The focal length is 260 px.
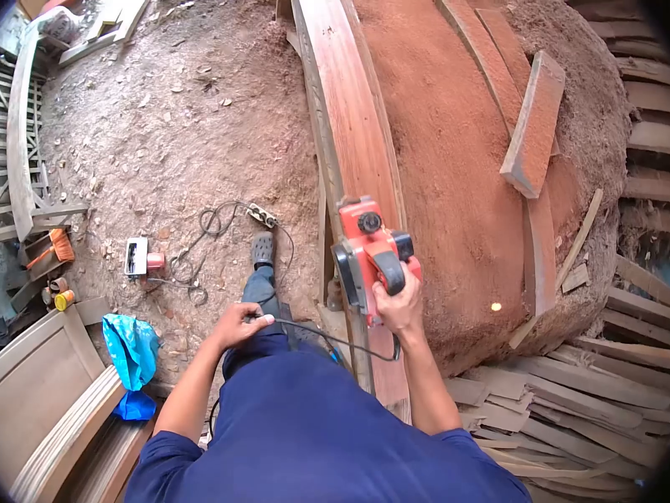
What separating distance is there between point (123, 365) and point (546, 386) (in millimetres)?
2622

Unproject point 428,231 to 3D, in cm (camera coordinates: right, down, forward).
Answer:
(29.1, -6.2, 76.1)

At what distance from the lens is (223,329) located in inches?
18.17

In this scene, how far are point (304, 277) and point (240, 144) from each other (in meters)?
0.789

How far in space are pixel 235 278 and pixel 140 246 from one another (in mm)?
579

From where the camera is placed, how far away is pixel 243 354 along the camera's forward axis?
0.534 m

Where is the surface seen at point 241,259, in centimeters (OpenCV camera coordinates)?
(-50.0, 4.1, 131.9)

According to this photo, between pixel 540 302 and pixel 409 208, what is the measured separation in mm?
584

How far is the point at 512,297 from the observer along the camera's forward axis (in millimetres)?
777

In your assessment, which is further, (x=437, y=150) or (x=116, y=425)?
(x=116, y=425)

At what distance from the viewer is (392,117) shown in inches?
26.60

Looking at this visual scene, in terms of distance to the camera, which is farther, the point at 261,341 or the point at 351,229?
the point at 261,341

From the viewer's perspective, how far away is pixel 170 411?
0.303 metres

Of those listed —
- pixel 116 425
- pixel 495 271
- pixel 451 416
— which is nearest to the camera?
pixel 451 416

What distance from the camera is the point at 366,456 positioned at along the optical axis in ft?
0.605

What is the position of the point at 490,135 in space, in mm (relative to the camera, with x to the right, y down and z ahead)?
(458, -336, 598)

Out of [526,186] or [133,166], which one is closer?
[526,186]

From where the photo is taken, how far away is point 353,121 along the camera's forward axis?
1.665ft

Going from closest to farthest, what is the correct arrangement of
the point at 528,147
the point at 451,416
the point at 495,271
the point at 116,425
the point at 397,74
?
the point at 451,416 < the point at 528,147 < the point at 397,74 < the point at 495,271 < the point at 116,425

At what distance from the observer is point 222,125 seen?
1142 millimetres

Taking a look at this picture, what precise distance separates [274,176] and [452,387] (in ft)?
4.922

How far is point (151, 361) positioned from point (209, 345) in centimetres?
120.2

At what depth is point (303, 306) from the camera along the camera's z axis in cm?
138.3
